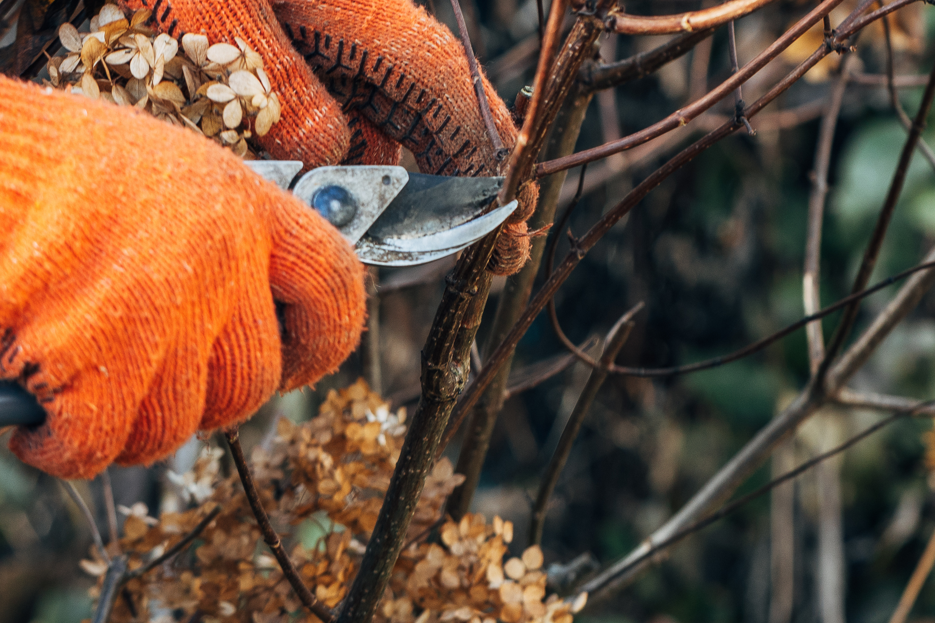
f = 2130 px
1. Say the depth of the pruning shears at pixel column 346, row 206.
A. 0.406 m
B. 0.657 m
B
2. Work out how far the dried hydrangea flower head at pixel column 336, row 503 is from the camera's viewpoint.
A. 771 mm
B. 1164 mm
A
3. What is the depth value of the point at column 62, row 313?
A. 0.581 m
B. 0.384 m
A
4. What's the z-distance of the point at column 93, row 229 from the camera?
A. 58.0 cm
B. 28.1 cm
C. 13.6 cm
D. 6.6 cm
A
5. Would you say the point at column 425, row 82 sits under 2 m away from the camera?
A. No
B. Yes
B
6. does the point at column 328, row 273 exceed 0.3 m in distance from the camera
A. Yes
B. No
A
